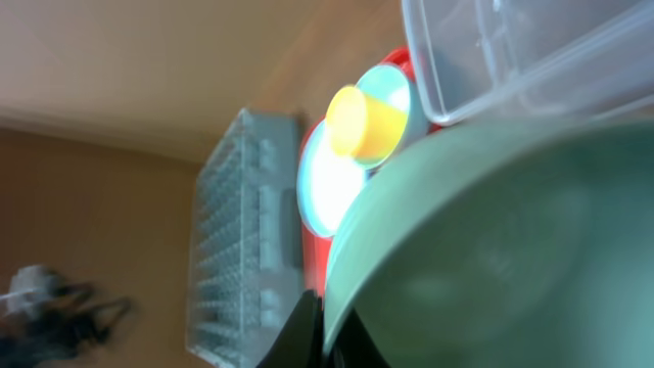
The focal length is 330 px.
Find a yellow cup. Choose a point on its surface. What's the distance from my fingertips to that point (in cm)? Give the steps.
Where the fingertips would meet: at (323, 305), depth ≈ 9.5 cm
Yellow cup: at (366, 123), depth ≈ 33.0 cm
Ahead = object depth - fingertip depth = 33.0 - 9.5 = 23.5 cm
Right of the fingertips ≈ 4.2 cm
Down from the fingertips ≈ -9.5 cm
Distance = sqrt(ahead^2 + right^2 + down^2) = sqrt(23.5^2 + 4.2^2 + (-9.5)^2) = 25.7 cm
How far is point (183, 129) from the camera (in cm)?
104.1
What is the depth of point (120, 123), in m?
0.993
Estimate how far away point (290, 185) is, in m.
0.645
